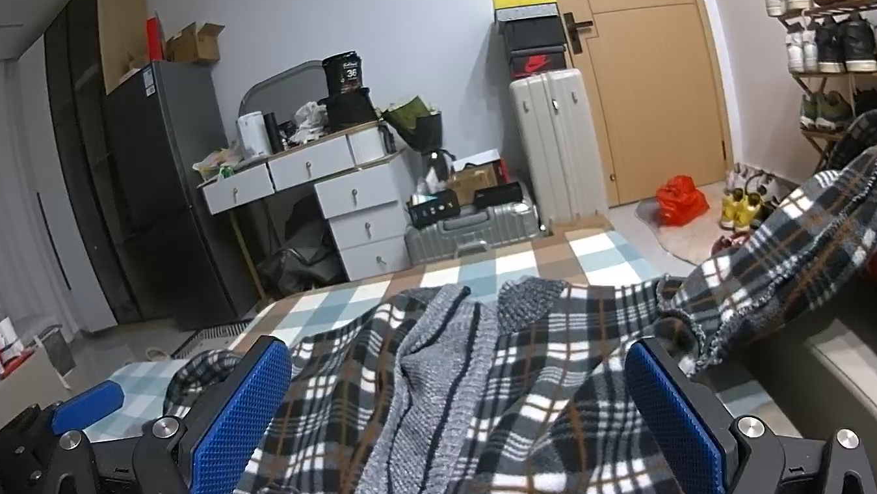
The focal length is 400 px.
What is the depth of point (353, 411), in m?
0.310
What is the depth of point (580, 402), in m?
0.214
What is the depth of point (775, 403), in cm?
20.5
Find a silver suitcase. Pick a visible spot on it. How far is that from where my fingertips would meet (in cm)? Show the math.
Where the fingertips would meet: pixel (465, 334), depth: about 12.9 cm
Silver suitcase: pixel (478, 231), depth: about 125.1 cm
Ahead = object depth - fingertip depth = 125.1 - 12.9 = 112.2 cm
Right of the fingertips: about 5.1 cm
Down from the fingertips: about -1.1 cm
Distance = sqrt(ahead^2 + right^2 + down^2) = sqrt(112.2^2 + 5.1^2 + (-1.1)^2) = 112.3 cm
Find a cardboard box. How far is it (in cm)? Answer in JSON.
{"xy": [193, 46], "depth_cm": 155.3}
